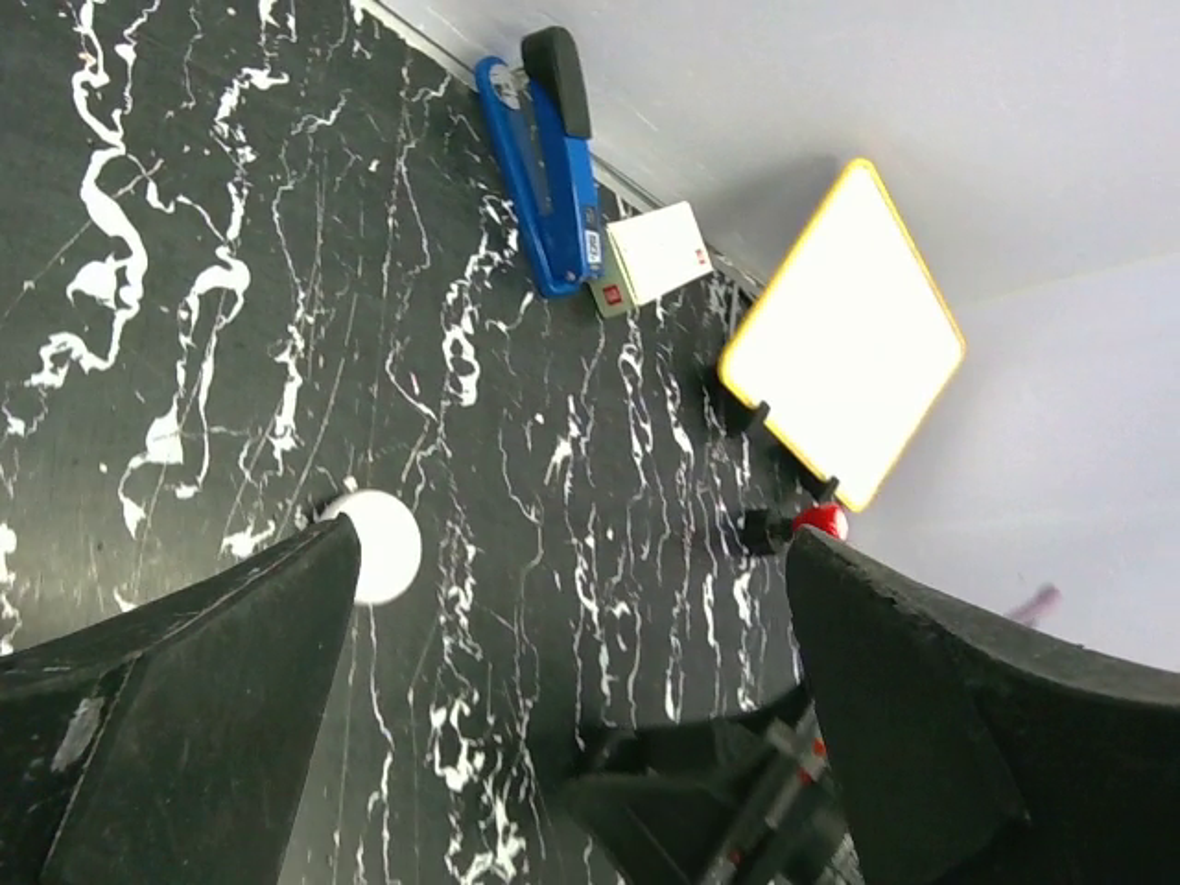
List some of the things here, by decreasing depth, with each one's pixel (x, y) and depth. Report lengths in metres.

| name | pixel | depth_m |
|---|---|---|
| yellow framed whiteboard | [852, 340] | 0.633 |
| small cardboard box | [649, 255] | 0.493 |
| blue stapler | [539, 122] | 0.427 |
| white round lid | [388, 531] | 0.313 |

